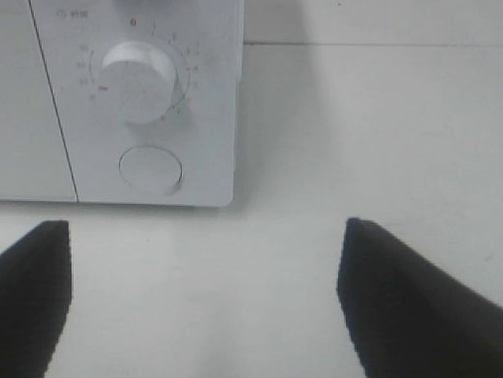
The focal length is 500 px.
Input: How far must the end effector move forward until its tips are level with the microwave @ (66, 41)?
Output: 13.2 cm.
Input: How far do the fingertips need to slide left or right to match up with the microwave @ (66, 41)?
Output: 6.2 cm to the left.
